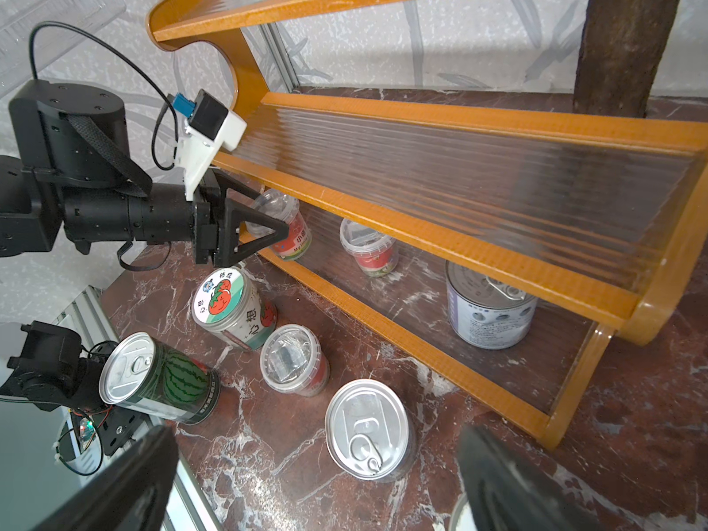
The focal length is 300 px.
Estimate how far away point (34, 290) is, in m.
0.630
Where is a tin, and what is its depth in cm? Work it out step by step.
Pixel: (371, 439)
Edges: (328, 449), (407, 416)
Apparent size = √((407 - 328)² + (449 - 416)²) = 86 px
Actual size ≈ 7.5 cm
Depth = focal length · actual size / apparent size = 300 · 7.5 / 86 = 26.2 cm
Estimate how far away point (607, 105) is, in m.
0.272
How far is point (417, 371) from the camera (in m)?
0.328
